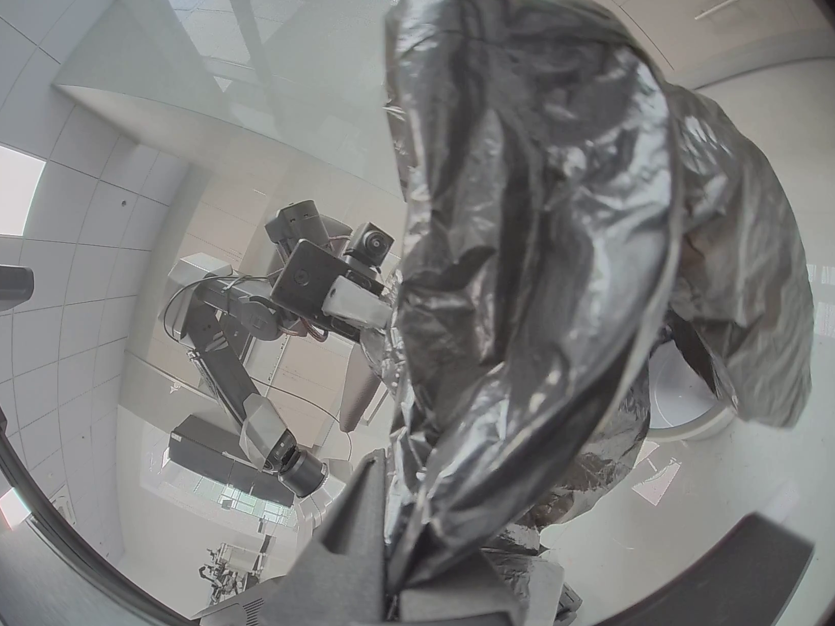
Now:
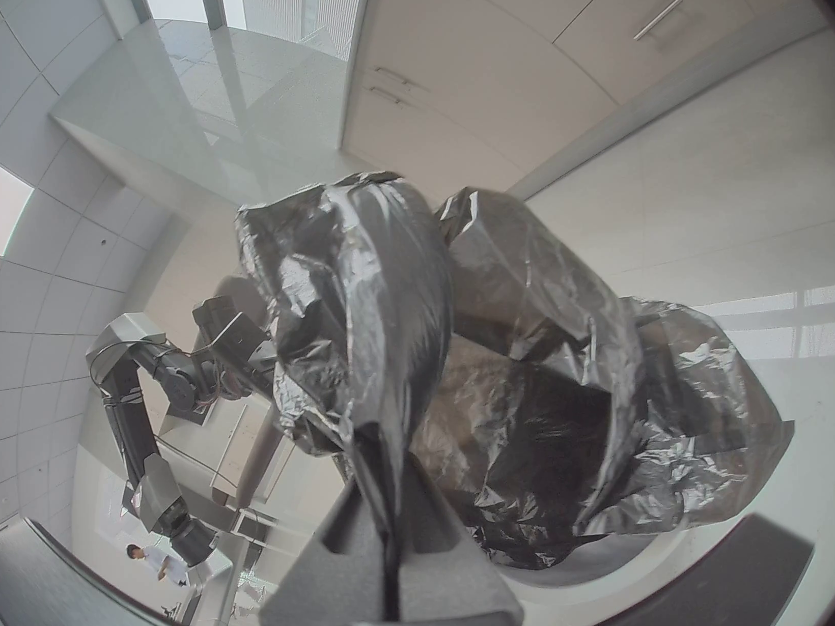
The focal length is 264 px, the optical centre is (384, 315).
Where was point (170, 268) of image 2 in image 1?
[194, 219]
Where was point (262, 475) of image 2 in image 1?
[371, 396]
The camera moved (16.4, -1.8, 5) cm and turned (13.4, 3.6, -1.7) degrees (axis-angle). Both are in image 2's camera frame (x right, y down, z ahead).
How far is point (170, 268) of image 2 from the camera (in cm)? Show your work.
Same point in image 1: (194, 219)
Lens distortion: too large to triangulate
Estimated depth ≈ 247.0 cm
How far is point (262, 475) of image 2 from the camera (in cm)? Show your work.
Same point in image 1: (371, 396)
Lens distortion: too large to triangulate
Estimated depth ≈ 42.3 cm
